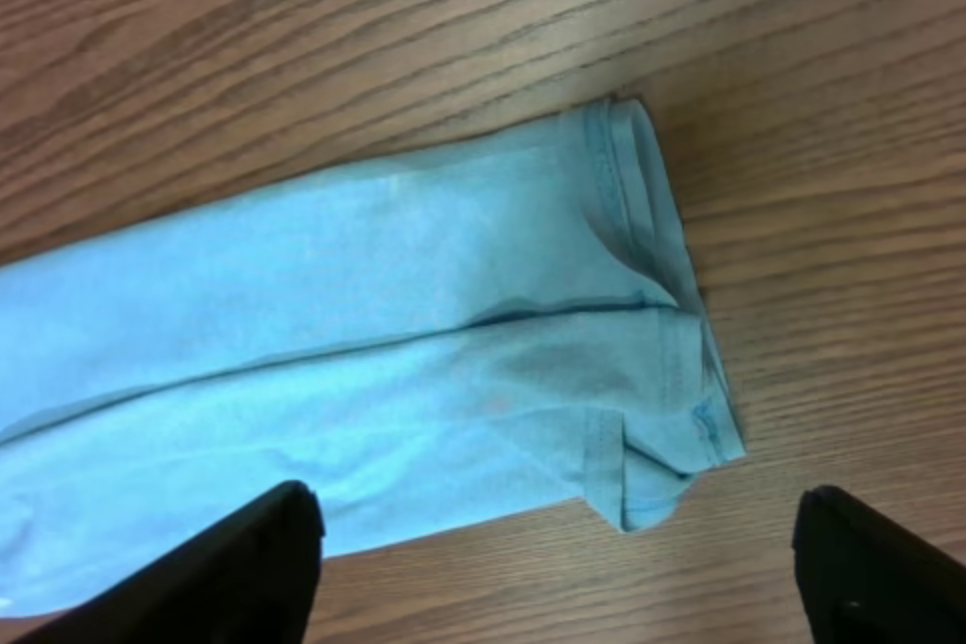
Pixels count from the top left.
Report fingertip-to-blue fabric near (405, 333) range. A rough figure will do.
=> 18 centimetres.
